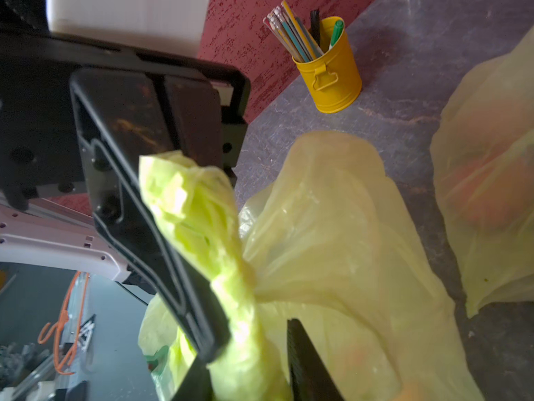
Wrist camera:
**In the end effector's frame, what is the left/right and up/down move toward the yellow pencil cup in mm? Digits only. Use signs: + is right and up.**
+124, +94

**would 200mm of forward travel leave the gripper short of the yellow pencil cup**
yes

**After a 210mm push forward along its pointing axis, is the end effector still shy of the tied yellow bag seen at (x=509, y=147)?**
no

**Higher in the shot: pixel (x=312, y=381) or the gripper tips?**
the gripper tips

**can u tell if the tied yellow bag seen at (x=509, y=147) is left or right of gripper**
right

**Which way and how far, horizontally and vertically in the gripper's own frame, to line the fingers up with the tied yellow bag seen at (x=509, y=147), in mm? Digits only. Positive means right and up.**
+207, +41

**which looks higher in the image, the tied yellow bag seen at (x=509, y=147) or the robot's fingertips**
the tied yellow bag seen at (x=509, y=147)

